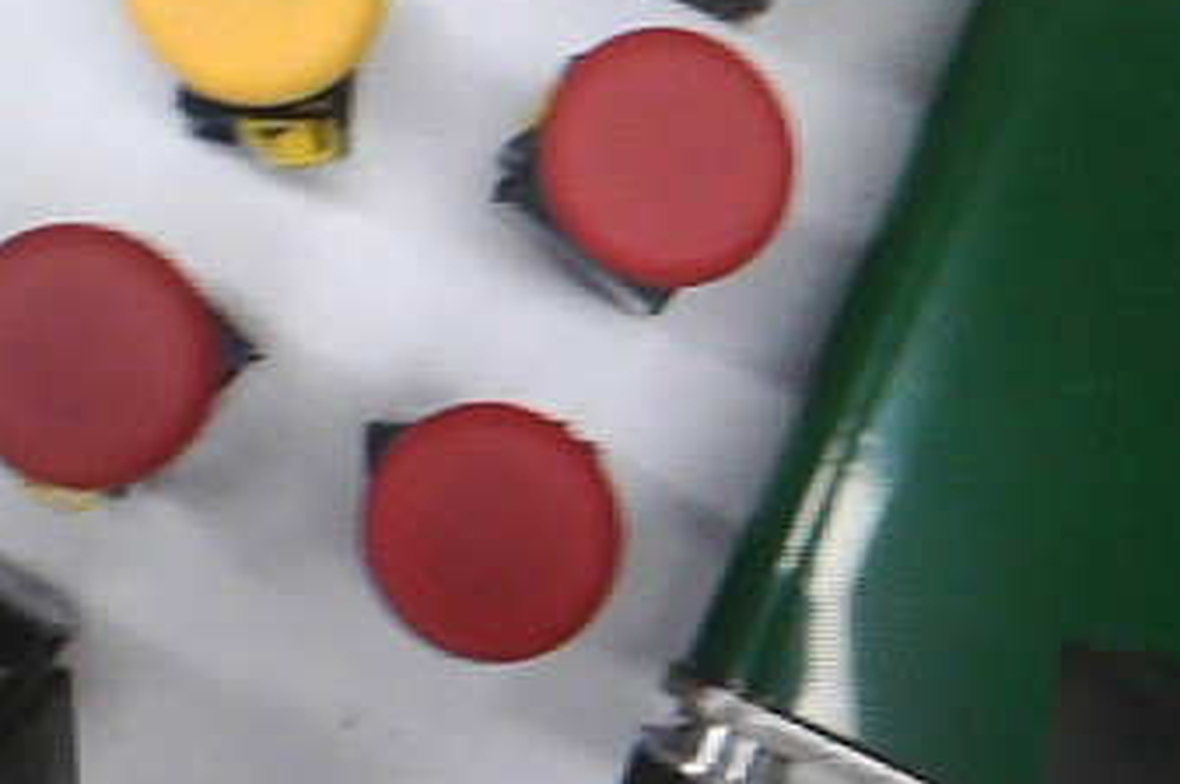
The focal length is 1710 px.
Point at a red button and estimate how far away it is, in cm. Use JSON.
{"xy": [491, 509], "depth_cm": 24.6}
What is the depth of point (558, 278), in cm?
32.2
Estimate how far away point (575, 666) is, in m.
0.323
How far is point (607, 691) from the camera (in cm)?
32.4
